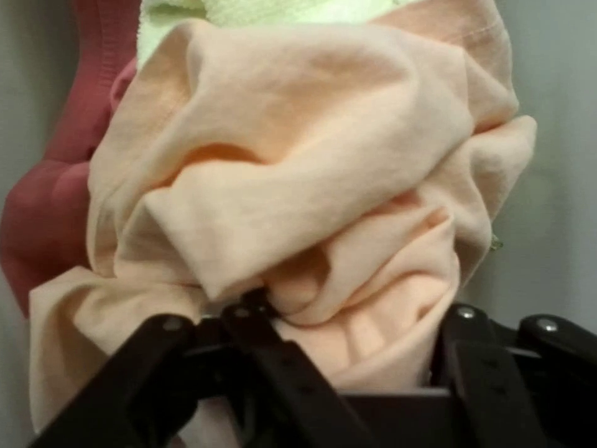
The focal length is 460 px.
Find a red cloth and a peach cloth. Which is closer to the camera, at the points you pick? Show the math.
Red cloth: pixel (44, 216), depth: about 18.6 cm
Peach cloth: pixel (312, 156), depth: about 11.8 cm
Depths: 11.8 < 18.6
Closer: peach cloth
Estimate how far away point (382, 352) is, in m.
0.120
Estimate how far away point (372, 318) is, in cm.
12.8
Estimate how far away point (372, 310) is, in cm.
12.9
